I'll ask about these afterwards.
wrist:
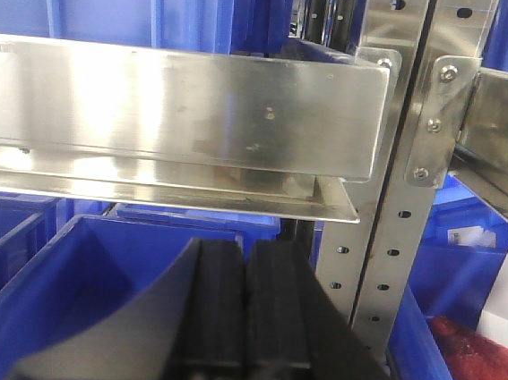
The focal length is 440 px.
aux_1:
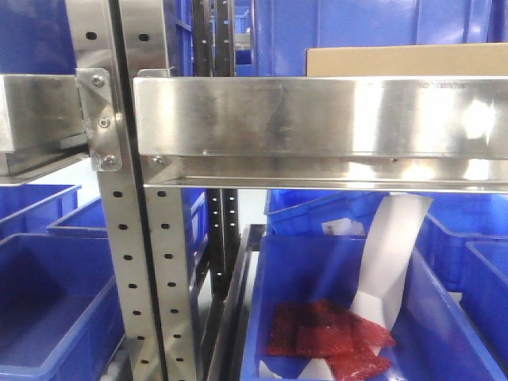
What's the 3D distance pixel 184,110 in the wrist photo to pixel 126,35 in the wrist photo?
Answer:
6.1 cm
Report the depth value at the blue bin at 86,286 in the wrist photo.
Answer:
98.5 cm
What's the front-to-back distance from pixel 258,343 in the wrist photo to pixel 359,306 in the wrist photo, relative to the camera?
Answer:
44.0 cm
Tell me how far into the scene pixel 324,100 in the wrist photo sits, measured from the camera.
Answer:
25.9 cm
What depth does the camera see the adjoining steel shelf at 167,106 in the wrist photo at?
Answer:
25.7 cm
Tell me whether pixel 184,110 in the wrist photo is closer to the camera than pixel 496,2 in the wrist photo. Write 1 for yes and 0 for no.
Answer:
1
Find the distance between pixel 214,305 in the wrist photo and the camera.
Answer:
9.1 cm
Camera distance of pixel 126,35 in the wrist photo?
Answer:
26.7 cm
